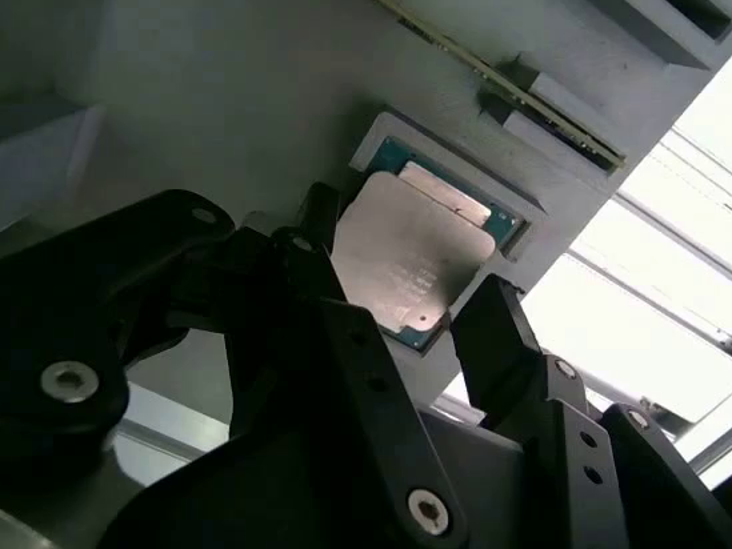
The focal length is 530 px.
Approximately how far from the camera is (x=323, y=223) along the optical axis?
0.13 metres

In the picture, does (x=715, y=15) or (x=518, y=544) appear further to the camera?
(x=715, y=15)

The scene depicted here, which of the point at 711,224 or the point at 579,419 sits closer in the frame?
the point at 579,419

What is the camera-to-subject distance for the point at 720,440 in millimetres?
214

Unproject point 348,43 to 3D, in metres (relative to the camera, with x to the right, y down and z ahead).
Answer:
(-0.005, -0.062, 0.142)

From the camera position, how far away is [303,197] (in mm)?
162

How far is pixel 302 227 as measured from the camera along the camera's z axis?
12.6 cm

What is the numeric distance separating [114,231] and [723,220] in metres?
0.18

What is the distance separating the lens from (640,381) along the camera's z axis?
20.1 centimetres

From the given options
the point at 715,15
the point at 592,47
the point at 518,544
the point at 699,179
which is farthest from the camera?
the point at 699,179

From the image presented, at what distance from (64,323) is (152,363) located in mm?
130

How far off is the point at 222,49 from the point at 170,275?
7.5 cm

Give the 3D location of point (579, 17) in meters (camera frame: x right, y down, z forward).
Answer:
(0.056, -0.068, 0.138)

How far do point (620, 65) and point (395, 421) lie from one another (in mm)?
123

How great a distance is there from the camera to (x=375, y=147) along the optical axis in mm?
143

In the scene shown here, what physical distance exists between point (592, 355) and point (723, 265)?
2.11 inches

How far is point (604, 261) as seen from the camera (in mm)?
178

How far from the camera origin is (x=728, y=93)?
0.504 feet

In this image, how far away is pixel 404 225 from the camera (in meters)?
0.15

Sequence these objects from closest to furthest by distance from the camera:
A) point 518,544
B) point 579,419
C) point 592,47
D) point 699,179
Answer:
1. point 518,544
2. point 579,419
3. point 592,47
4. point 699,179

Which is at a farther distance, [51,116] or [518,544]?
[51,116]

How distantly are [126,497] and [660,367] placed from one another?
19.7 cm

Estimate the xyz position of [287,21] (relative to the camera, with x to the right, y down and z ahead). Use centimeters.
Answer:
(-2.1, -6.7, 14.0)
